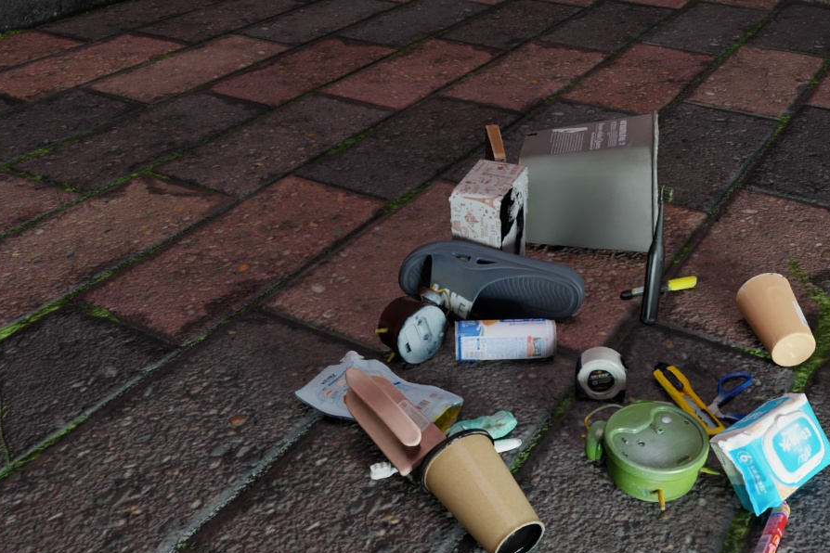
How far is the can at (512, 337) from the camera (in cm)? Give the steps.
Opposite edges: (455, 341), (556, 338)
Physical size across the line of sight ≈ 13.5 cm
Apparent size = sqrt((556 - 455)^2 + (341 - 338)^2) = 101 px
Focal length ≈ 850 px
Distance = focal length * physical size / apparent size = 850 * 13.5 / 101 = 113.6 cm
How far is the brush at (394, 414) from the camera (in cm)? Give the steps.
Opposite edges: (345, 372), (426, 454)
Physical size across the line of sight ≈ 13.0 cm
Apparent size = sqrt((426 - 345)^2 + (454 - 372)^2) = 115 px
Distance = focal length * physical size / apparent size = 850 * 13.0 / 115 = 96.1 cm
